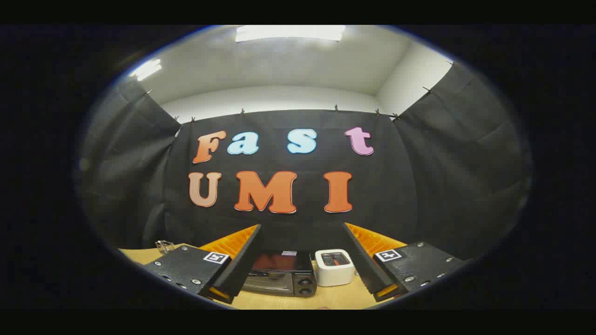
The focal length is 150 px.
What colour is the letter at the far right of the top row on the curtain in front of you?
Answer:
Pink
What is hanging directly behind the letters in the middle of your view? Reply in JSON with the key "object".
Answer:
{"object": "curtain"}
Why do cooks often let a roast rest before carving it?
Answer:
Resting lets the juices settle back through the meat so that fewer run out when it is cut.
depth of the surface at <228, 79>
Answer:
approximately 155.6 centimetres
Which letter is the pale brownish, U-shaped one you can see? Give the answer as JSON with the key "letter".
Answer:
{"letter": "U"}
